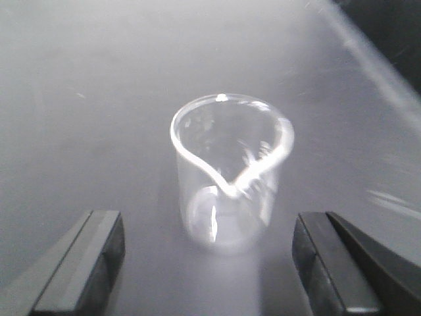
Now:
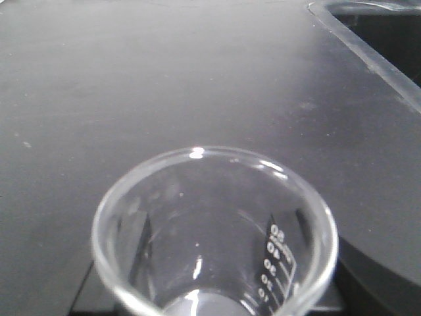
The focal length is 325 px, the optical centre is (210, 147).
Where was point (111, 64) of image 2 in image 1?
[133, 36]
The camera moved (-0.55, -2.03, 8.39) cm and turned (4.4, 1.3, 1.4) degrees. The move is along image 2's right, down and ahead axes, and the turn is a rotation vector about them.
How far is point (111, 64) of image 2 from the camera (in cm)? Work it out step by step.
Match in image 1: (133, 36)
Lens distortion: small
Without the rotation = (133, 36) rotated by (-4.4, -1.3, -1.4) degrees = (125, 65)
Shift in x = 125 - 111 = 14 px
Pixels from centre = 125 - 210 = -85 px
Depth = (focal length * move right - pixels from centre * move ahead) / shift = (325 * (-0.55) - (-85) * 8.39) / 14 = (-178.75 - (-713.15)) / 14 = 534.4 / 14 = 38.2 cm
